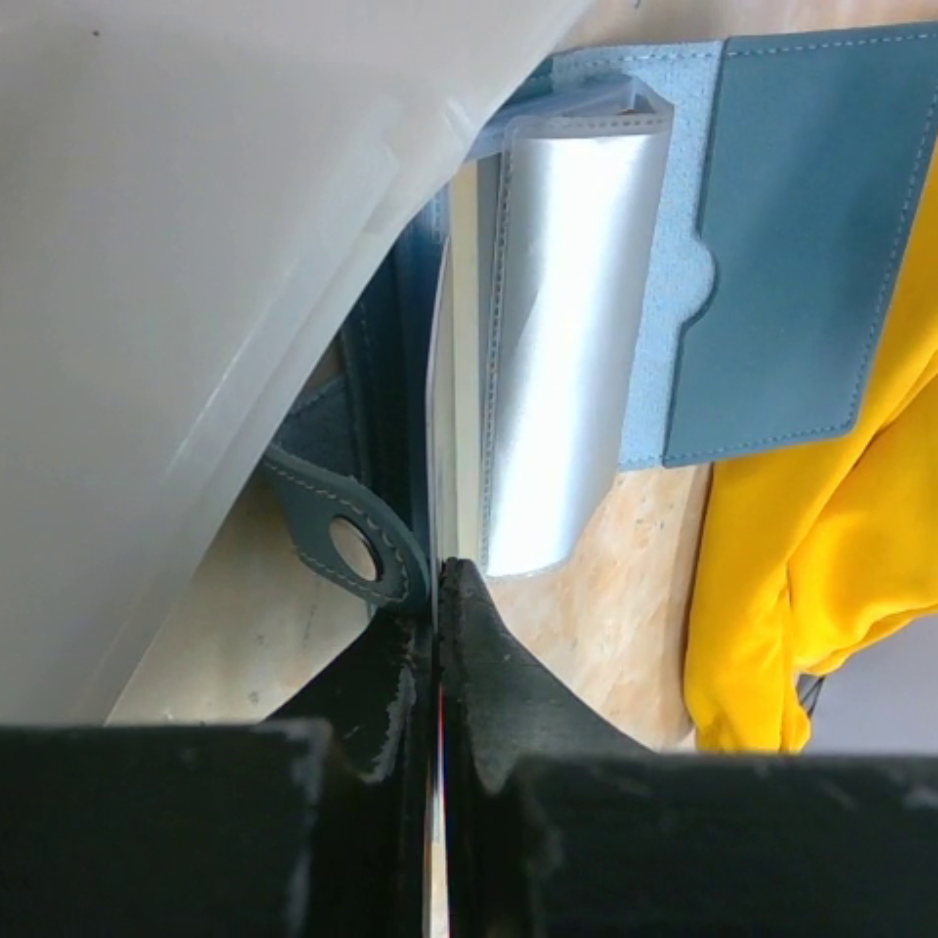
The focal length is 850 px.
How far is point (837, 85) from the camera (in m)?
0.18
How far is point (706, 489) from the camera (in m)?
0.31
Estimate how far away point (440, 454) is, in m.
0.15
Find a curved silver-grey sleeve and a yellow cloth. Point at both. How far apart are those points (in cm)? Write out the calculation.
Curved silver-grey sleeve: pixel (581, 165), depth ~ 14.0 cm
Yellow cloth: pixel (864, 526), depth ~ 30.4 cm
Offset in the image plane ~ 14.9 cm
Depth offset = 30.4 - 14.0 = 16.4 cm
Distance = sqrt(offset in the image plane**2 + depth offset**2) = sqrt(14.9**2 + 16.4**2) = 22.2 cm
